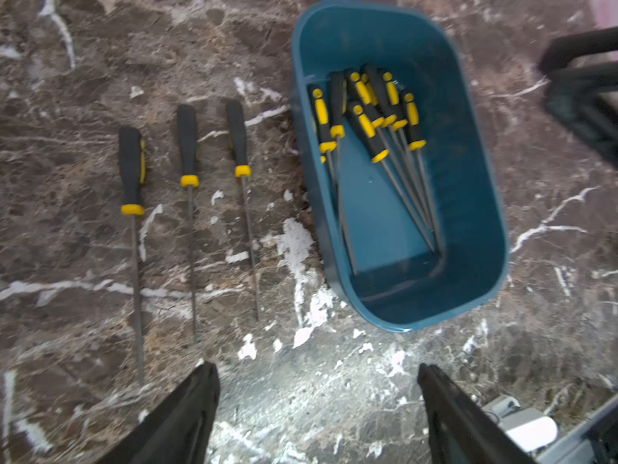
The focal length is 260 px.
**Given 20 cm, is the point at 452,231 nearer the camera than that?
[a] Yes [b] No**
b

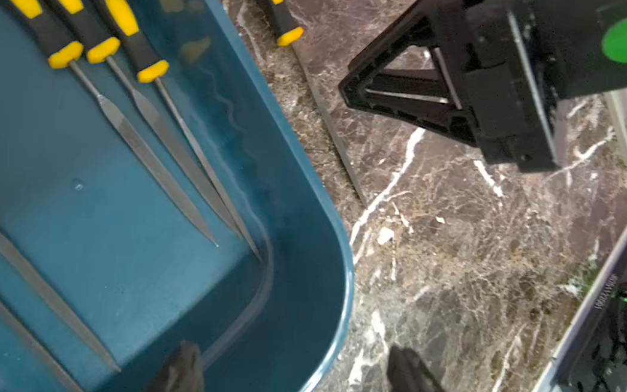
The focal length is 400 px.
**Given 40 cm, is the point at 422,319 nearer the camera than that?
[a] Yes [b] No**
a

